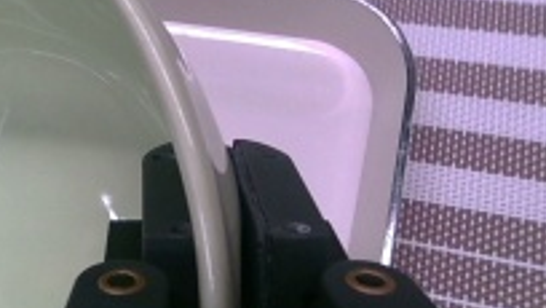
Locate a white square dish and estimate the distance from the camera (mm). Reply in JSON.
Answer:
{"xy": [322, 89], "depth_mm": 173}

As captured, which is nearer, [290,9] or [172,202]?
[172,202]

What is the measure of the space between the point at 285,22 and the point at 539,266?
0.093m

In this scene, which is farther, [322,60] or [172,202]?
[322,60]

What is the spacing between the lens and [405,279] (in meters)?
0.076

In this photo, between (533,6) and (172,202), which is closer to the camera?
(172,202)

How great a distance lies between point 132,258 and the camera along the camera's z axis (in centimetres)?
8.2

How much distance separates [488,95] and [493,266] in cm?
4.8

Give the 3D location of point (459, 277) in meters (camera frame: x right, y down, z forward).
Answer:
(0.045, 0.031, 0.156)

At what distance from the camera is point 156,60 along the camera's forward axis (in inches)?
2.99

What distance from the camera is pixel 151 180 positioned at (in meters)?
0.091

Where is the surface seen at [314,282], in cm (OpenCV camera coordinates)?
(0.5, 1.7, 7.8)

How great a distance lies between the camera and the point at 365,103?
0.171m

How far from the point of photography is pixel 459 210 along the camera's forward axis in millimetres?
162

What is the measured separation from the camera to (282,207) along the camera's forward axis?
8.5 centimetres

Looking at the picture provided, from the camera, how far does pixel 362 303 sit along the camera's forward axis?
0.230ft

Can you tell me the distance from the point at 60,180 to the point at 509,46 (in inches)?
5.27

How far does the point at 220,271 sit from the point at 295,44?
11.4cm
